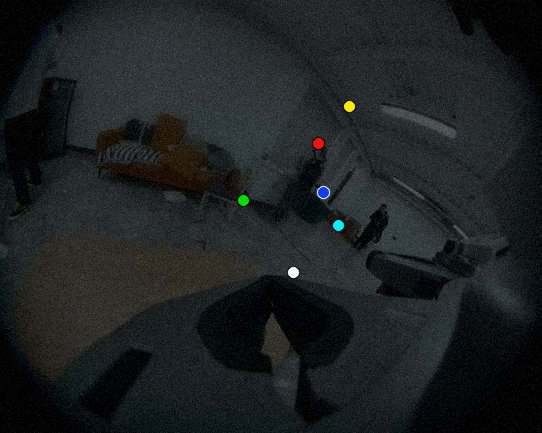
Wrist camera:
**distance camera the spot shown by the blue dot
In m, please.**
3.92

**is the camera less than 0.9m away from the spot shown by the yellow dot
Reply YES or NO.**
NO.

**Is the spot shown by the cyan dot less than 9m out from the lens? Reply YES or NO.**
YES.

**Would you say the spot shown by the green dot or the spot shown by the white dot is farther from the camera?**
spot shown by the green dot

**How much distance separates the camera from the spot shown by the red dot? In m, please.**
2.62

